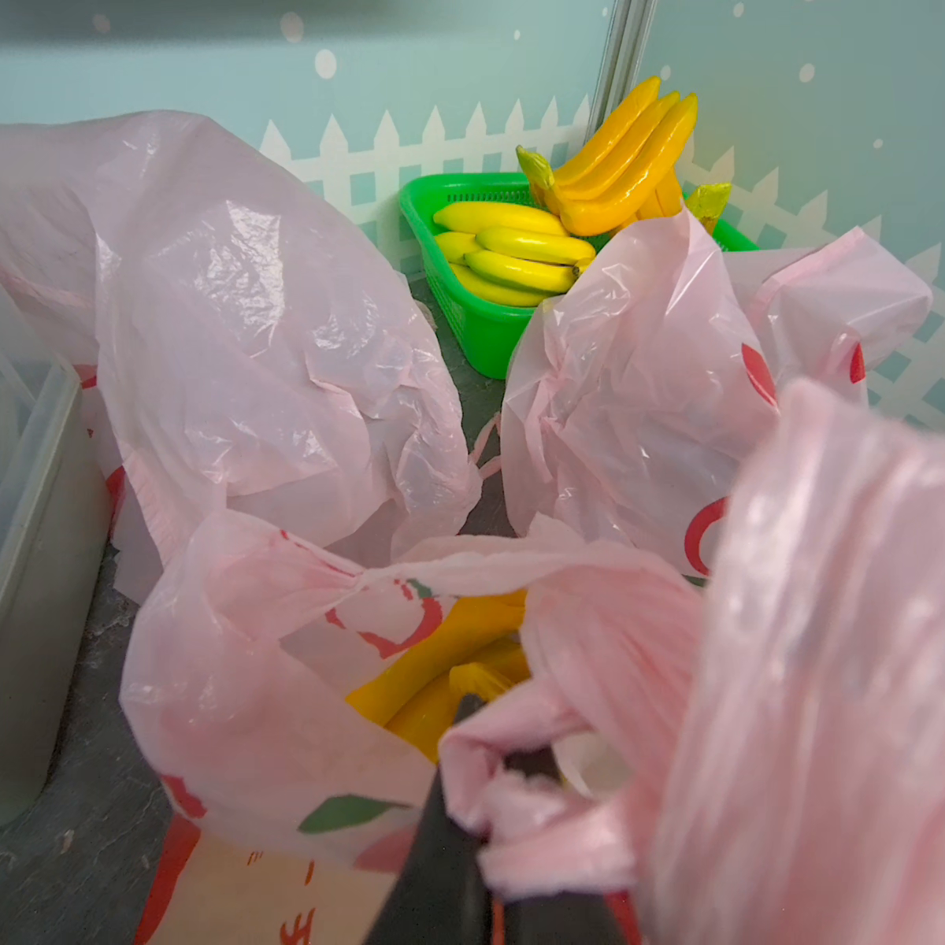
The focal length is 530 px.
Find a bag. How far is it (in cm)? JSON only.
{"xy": [181, 267], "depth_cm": 23.3}
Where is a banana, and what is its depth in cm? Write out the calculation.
Position in the image: (469, 214)
Edge pixels: (433, 216), (557, 219)
Size in pixels = sqrt((557 - 433)**2 + (219 - 216)**2) = 124 px
Actual size ~ 14.0 cm
Depth = focal length * actual size / size in pixels = 530 * 14.0 / 124 = 59.8 cm
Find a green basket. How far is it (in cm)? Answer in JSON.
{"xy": [485, 326], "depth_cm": 47.3}
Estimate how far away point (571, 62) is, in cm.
66.9
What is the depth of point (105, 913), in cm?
24.3
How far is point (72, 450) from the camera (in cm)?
29.8
